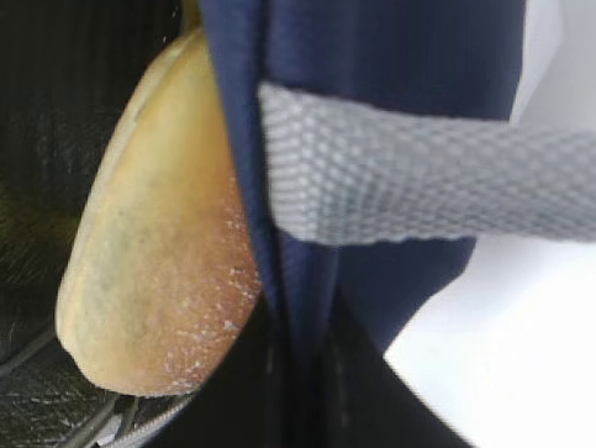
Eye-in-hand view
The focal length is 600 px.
Prompt: Give me the range from the camera to pixel (531, 322).
(1) 243 mm (2) 445 mm (3) 133 mm (4) 73 mm
Response: 1

Prompt: Pixel (591, 272) vs pixel (434, 405): is the first one nearer the camera?
(1) Yes (2) No
Response: 1

Prompt: Which of pixel (332, 356) or pixel (583, 263) is the shorter distance from the camera?
(1) pixel (332, 356) (2) pixel (583, 263)
Response: 1

Prompt: Range to pixel (500, 411)?
(1) 167 mm (2) 260 mm (3) 107 mm
Response: 2

Prompt: what is distance of pixel (489, 405) to the camera
(1) 547 mm (2) 127 mm (3) 263 mm (4) 1138 mm
Response: 3

